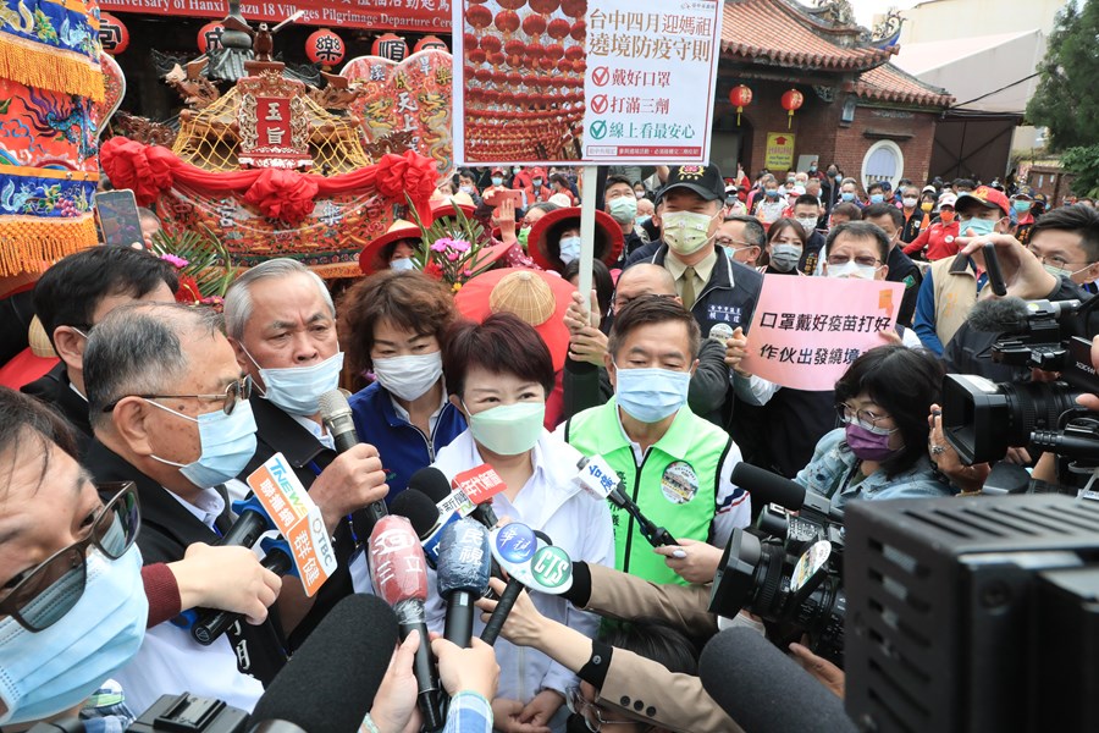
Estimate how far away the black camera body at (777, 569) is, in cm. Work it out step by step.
Endpoints: (811, 493), (812, 651)
Real size ≈ 33.5 cm
Size in the image = √((812 - 811)² + (651 - 493)²) = 158 px
Focal length ≈ 710 px
Depth = focal length × real size / size in the image = 710 × 33.5 / 158 = 150.5 cm
